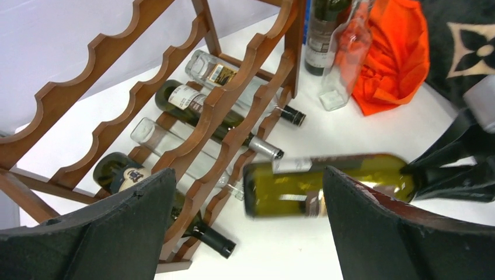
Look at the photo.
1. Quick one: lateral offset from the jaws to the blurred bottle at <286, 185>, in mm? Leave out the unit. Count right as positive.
+43
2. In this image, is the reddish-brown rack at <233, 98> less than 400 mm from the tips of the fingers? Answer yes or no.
Yes
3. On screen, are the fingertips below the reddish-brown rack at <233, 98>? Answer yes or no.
Yes
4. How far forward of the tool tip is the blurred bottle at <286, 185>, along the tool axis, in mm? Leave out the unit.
65
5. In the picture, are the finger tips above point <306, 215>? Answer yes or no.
Yes
